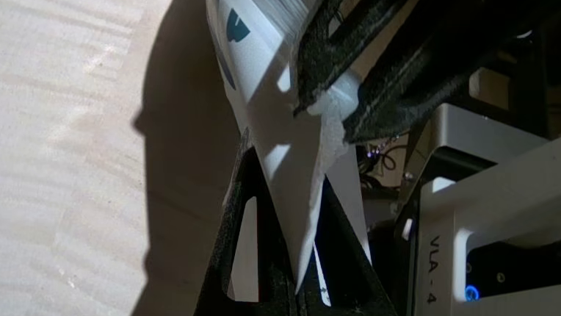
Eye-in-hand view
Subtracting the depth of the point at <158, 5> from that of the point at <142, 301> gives -5.9 cm.
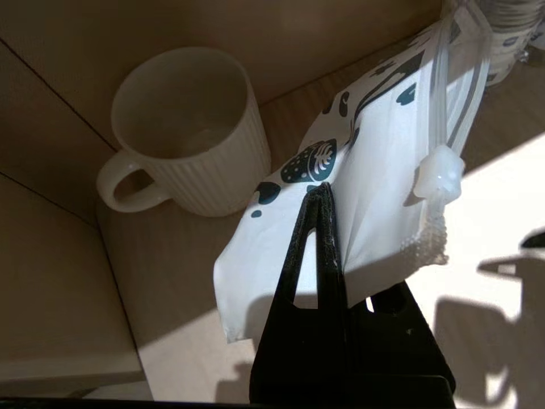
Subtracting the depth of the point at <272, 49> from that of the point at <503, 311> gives -4.8 cm.
